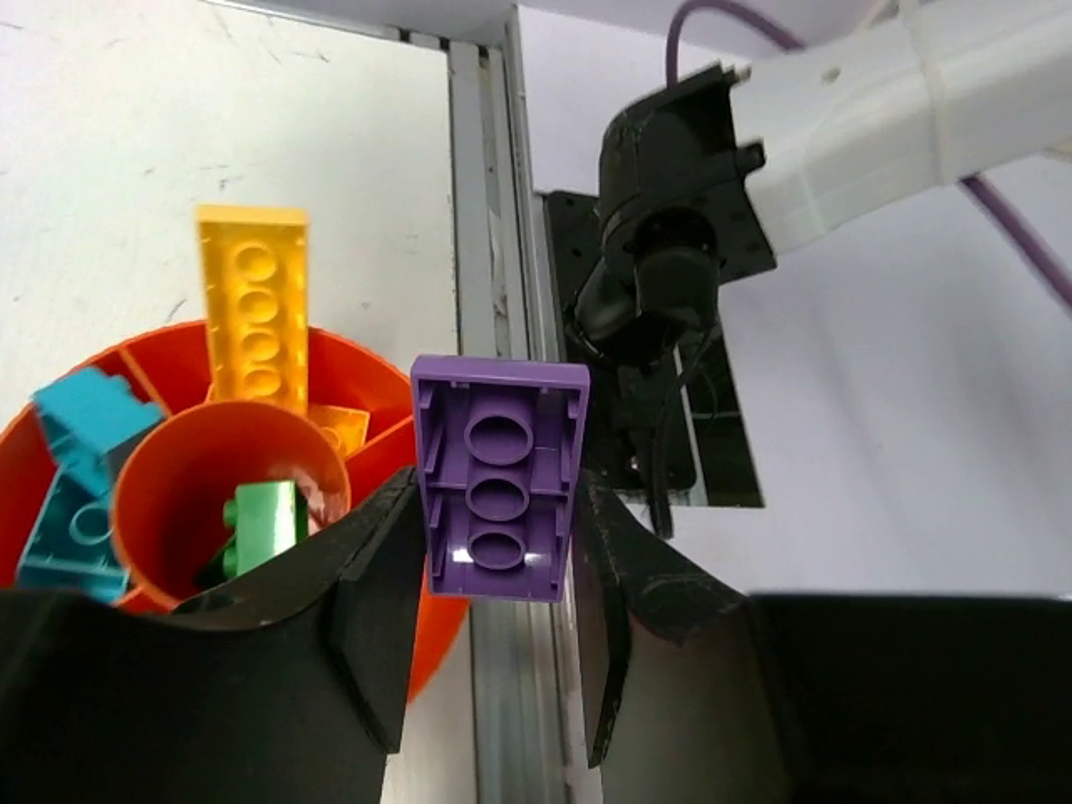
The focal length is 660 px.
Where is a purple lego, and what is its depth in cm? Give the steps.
Position in the image: (499, 422)
Opposite edges: (419, 473), (574, 483)
Apparent size = √((574 - 419)² + (483 - 473)²) = 155 px
Physical size ≈ 3.1 cm
Depth = focal length × physical size / apparent size = 660 × 3.1 / 155 = 13.2 cm
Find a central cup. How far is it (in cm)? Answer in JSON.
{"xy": [213, 448], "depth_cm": 20.4}
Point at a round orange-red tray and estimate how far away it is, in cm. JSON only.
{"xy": [161, 364], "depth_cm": 22.5}
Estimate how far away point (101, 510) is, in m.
0.214
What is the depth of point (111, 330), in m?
0.309
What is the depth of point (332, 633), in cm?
7.5
